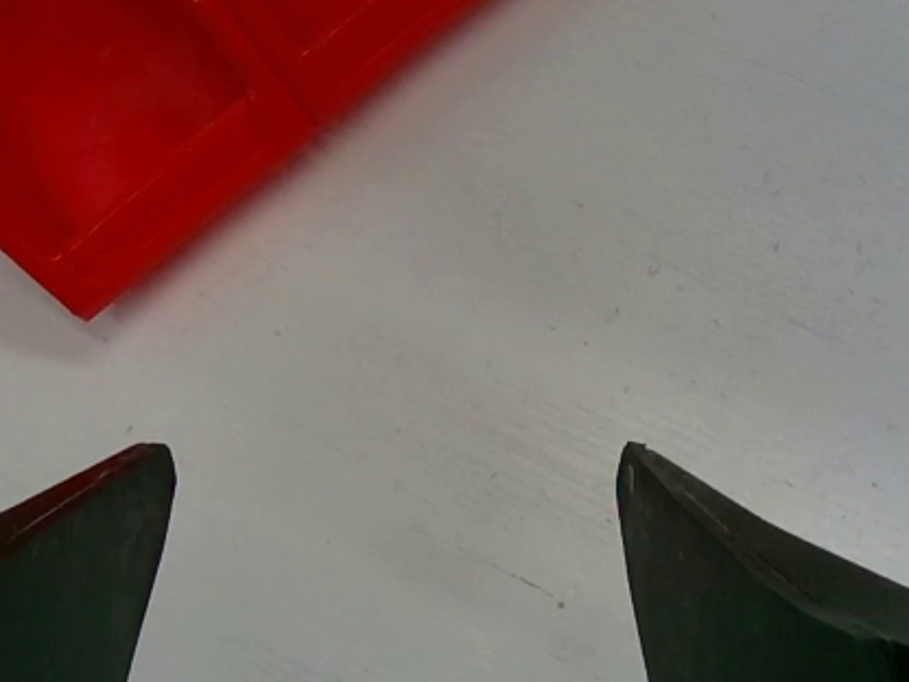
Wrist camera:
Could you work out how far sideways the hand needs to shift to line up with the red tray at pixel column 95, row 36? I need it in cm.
Estimate: 15.2 cm left.

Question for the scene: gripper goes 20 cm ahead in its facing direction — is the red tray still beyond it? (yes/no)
Yes.

